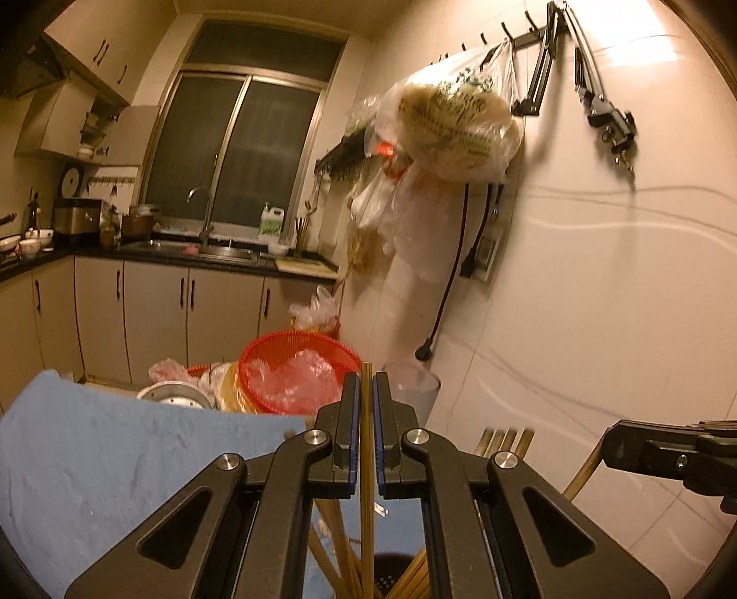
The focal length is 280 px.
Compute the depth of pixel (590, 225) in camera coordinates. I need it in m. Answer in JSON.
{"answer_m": 0.293}
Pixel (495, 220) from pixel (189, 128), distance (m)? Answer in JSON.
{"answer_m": 1.944}
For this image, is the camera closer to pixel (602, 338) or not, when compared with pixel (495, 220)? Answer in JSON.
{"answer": true}
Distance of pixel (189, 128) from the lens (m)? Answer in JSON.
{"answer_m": 1.324}
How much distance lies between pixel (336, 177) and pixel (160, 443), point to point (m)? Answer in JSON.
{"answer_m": 1.588}
